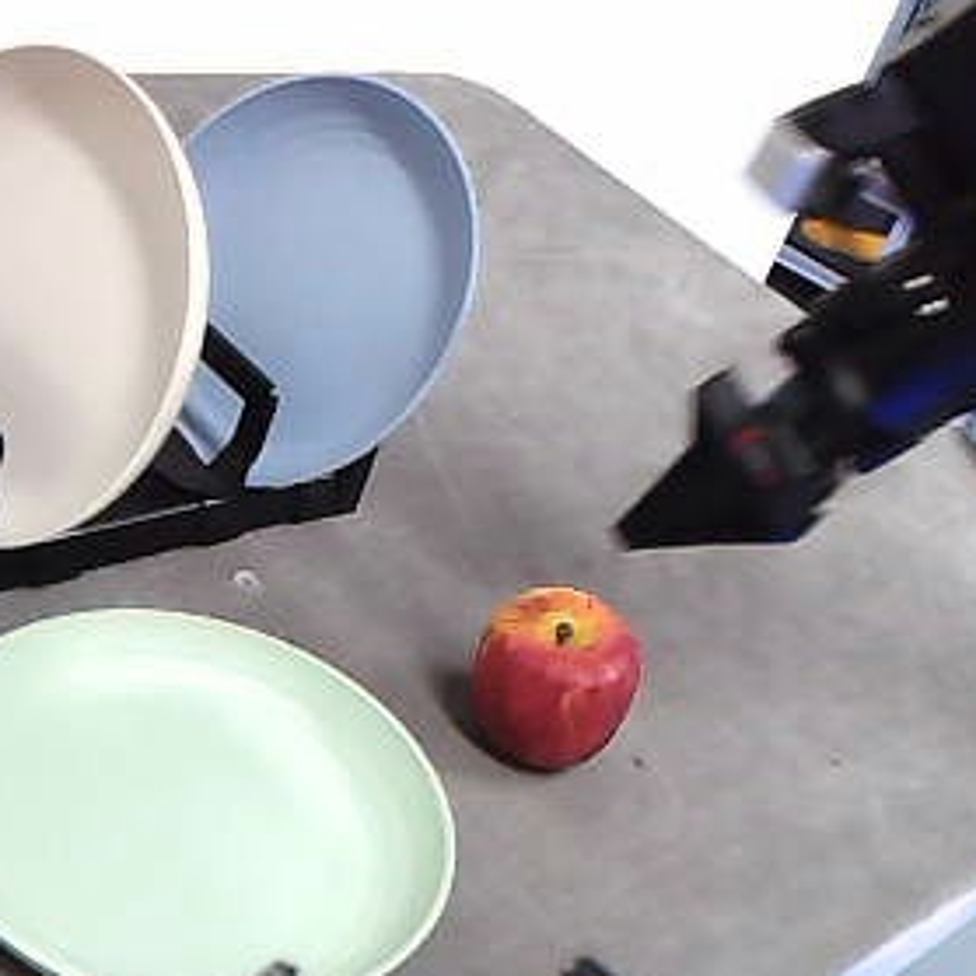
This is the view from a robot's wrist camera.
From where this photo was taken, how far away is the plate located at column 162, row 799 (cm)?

59.3

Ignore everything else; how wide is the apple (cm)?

6.7

